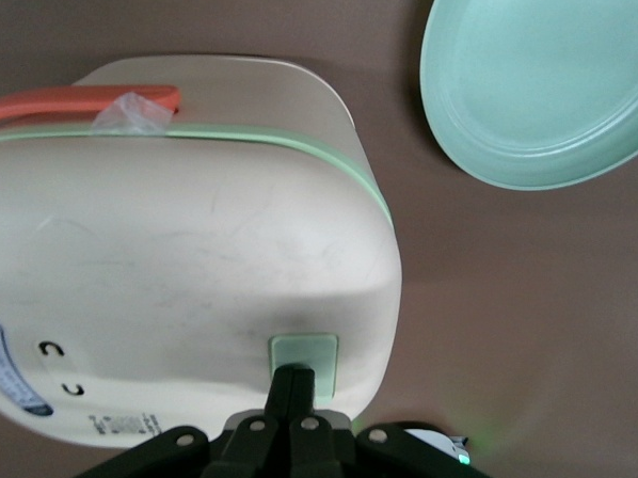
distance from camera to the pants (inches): not visible
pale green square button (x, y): (304,354)
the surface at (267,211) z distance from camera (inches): 5.1
